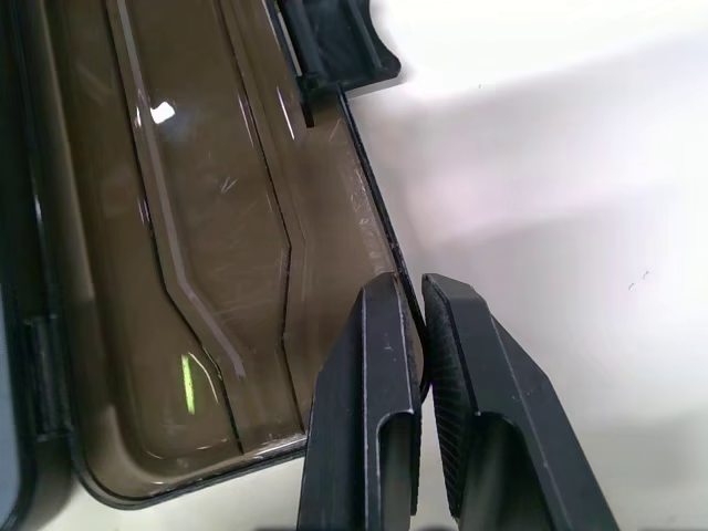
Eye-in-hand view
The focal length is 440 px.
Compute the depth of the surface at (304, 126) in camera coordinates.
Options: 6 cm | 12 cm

12 cm

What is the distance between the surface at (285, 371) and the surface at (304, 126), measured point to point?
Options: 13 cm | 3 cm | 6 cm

6 cm

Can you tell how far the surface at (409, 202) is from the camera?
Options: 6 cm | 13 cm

13 cm

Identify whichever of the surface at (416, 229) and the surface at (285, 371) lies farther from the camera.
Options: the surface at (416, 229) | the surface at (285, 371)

the surface at (416, 229)

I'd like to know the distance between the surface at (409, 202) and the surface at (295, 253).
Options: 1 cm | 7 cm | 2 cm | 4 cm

4 cm

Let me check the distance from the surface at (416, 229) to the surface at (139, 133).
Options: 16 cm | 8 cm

8 cm

